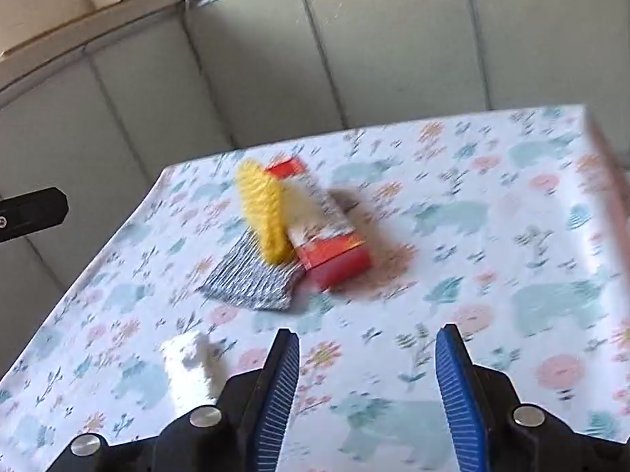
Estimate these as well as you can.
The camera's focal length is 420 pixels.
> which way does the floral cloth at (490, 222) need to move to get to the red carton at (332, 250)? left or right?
left
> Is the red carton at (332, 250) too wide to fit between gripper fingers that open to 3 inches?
nope
